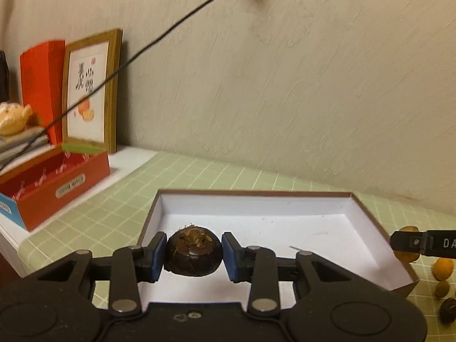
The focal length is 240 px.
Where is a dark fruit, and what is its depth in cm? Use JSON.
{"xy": [193, 250], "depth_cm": 13.3}
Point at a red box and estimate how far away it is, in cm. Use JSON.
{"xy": [42, 63], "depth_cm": 59.3}
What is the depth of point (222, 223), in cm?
35.1
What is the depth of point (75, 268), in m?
0.08
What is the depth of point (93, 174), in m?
0.45
